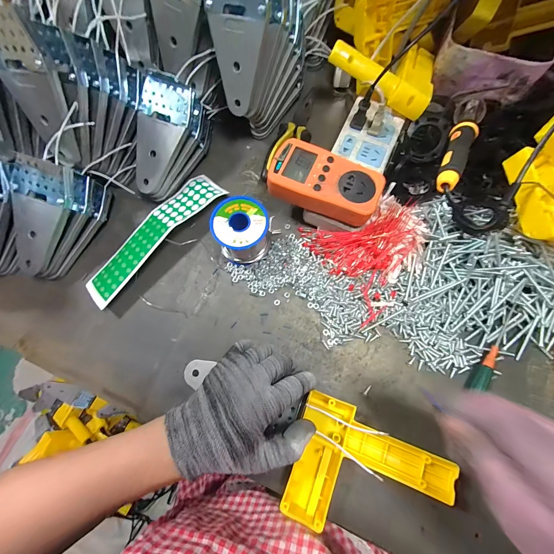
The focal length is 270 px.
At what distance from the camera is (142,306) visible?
348mm

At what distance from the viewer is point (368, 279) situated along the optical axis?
0.335 metres

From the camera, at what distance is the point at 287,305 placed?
0.340 metres

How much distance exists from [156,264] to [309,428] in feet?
0.902

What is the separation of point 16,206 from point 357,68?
0.464 m

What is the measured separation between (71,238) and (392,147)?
0.440m

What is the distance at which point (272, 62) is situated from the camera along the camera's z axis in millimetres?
323

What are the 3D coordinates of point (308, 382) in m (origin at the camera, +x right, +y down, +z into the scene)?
(0.030, 0.103, 0.262)

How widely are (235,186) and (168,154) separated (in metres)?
0.096

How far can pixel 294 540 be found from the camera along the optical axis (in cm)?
23.2

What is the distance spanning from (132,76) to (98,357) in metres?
0.353

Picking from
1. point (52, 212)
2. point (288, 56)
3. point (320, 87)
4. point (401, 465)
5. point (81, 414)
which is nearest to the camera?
point (401, 465)

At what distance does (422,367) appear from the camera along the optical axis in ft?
1.025

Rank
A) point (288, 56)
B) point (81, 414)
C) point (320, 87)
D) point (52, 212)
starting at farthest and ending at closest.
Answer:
1. point (81, 414)
2. point (320, 87)
3. point (288, 56)
4. point (52, 212)

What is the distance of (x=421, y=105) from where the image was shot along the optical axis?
0.360 meters

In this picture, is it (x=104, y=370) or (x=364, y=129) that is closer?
(x=104, y=370)

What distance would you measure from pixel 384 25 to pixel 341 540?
2.143 feet

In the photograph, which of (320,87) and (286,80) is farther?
(320,87)

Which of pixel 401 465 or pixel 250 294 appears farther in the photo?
pixel 250 294

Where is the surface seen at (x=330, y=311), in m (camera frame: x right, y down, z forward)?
(0.065, 0.042, 0.329)

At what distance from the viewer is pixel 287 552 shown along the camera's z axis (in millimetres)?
226

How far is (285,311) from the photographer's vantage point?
338 mm

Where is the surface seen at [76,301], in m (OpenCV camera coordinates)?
(-0.263, 0.032, 0.352)
